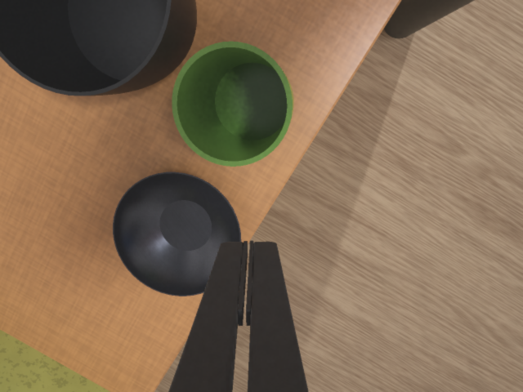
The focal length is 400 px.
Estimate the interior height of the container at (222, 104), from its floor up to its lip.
111 millimetres
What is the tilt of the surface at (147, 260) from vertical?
49°
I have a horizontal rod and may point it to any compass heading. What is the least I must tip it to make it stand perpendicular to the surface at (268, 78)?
90°
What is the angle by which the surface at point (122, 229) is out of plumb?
35°
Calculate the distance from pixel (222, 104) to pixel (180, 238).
144 millimetres
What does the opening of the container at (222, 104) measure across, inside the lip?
73 millimetres
